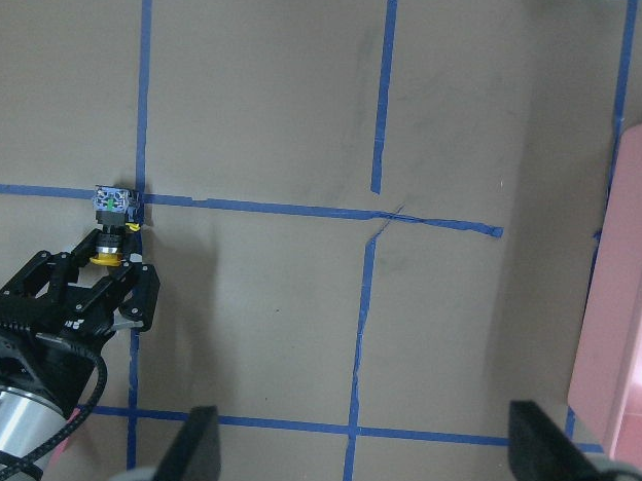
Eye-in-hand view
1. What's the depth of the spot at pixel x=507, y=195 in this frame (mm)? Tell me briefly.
488 millimetres.
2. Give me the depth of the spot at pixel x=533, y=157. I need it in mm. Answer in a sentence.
The camera is 482 millimetres from the spot at pixel x=533, y=157.
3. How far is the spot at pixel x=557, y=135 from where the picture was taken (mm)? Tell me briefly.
Roughly 479 millimetres from the viewpoint.
